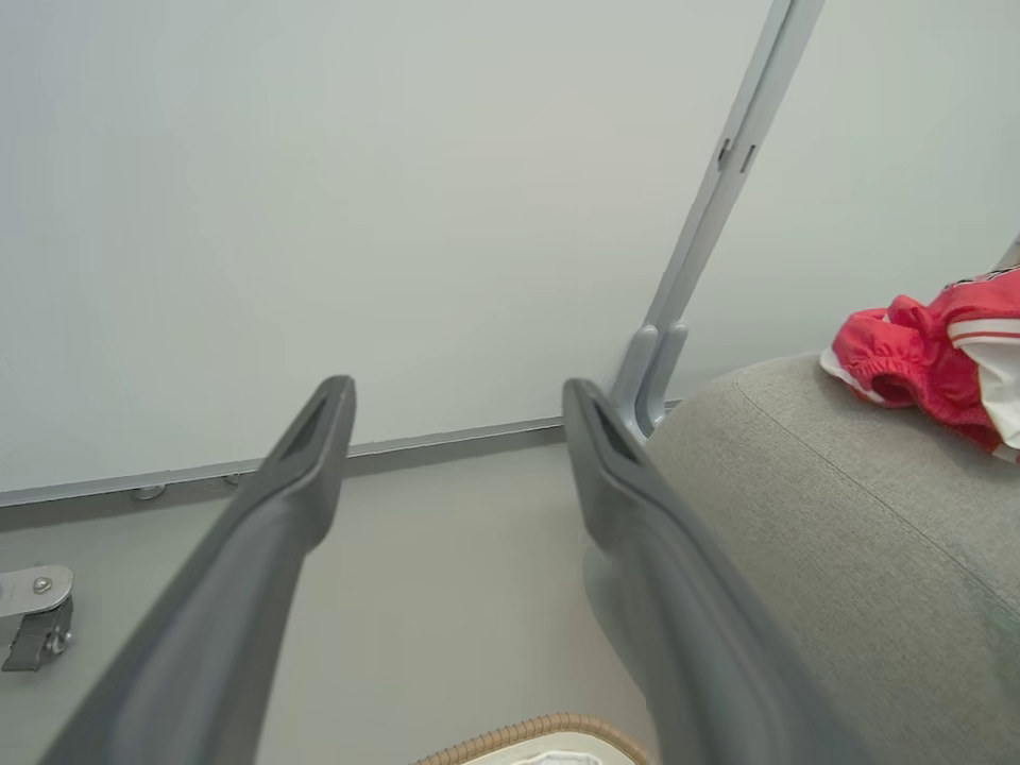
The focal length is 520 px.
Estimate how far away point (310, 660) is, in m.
0.507
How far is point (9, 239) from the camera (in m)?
0.393
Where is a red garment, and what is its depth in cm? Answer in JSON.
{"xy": [973, 349], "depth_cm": 35.3}
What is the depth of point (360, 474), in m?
0.724
